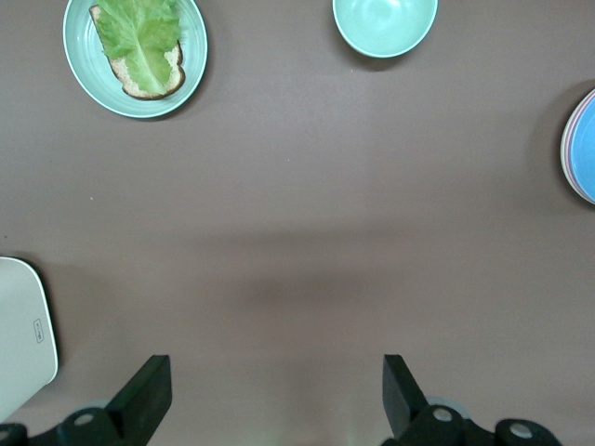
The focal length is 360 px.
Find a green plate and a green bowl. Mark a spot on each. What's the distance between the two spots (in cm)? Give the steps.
Green plate: at (82, 62), depth ≈ 51.1 cm
Green bowl: at (386, 23), depth ≈ 49.9 cm
Gap across the image ≈ 43.5 cm
Depth gap = 51.1 - 49.9 = 1.2 cm
Distance = sqrt(gap across the image^2 + depth gap^2) = sqrt(43.5^2 + 1.2^2) = 43.5 cm
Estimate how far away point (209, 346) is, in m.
0.62
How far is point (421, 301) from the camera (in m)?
0.60
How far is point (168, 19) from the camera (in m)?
0.49
